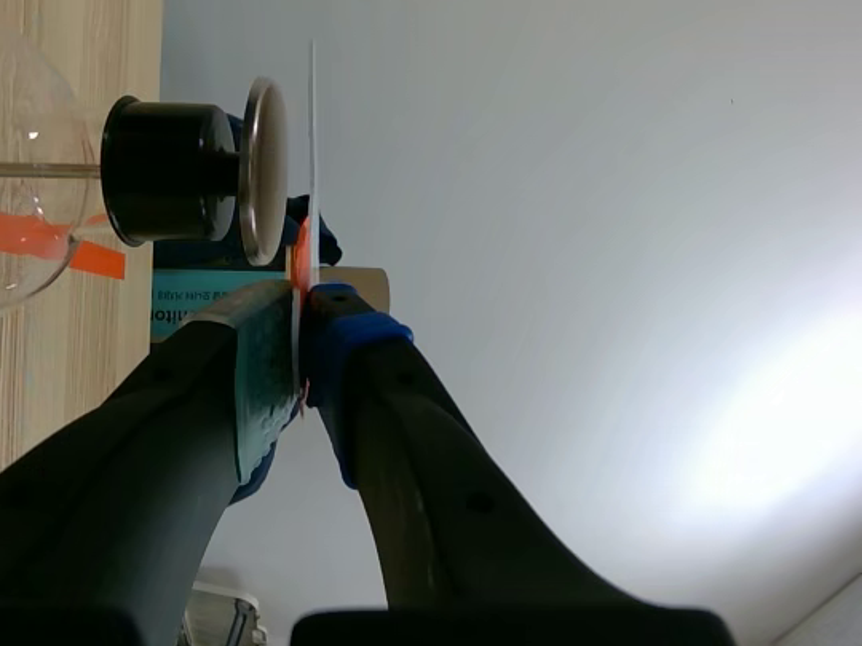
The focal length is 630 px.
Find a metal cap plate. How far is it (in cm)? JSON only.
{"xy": [264, 169], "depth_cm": 15.5}
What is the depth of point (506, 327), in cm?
127.2
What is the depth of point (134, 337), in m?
0.486
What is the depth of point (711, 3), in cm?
86.9
